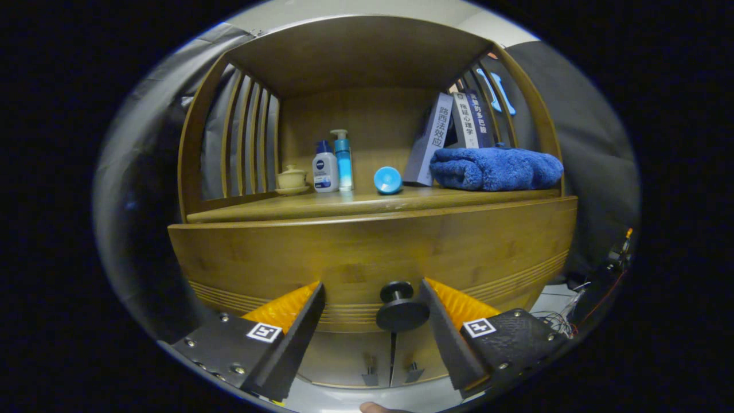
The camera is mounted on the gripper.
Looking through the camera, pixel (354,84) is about 0.429 m away.
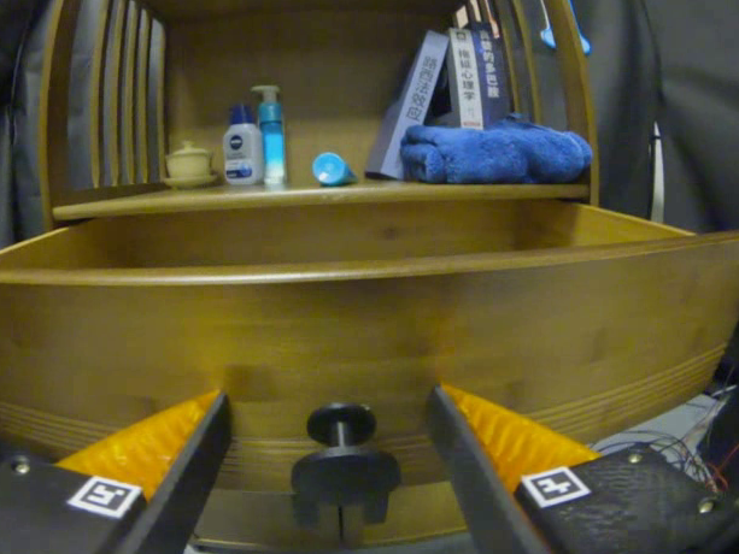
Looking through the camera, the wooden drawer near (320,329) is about 0.144 m away.
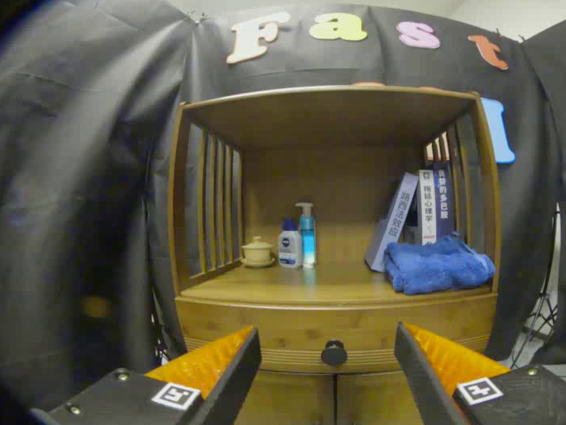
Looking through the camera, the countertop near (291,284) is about 0.482 m away.
